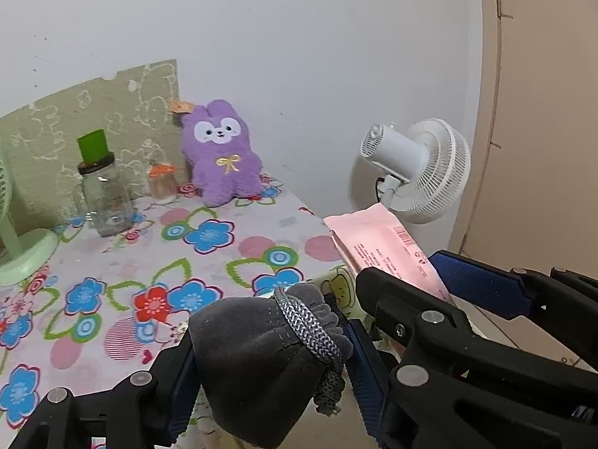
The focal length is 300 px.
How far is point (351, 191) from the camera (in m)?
0.862
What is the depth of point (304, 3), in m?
0.509
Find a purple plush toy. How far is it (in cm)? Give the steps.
Pixel: (217, 140)
Edge pixels: (190, 163), (249, 142)
Size in pixels = sqrt((249 - 190)^2 + (163 - 142)^2) = 63 px
Actual size: about 11.9 cm
Depth = focal length * actual size / size in pixels = 300 * 11.9 / 63 = 56.7 cm
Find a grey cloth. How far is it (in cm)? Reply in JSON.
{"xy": [259, 375], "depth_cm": 8.6}
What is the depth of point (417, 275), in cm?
12.4
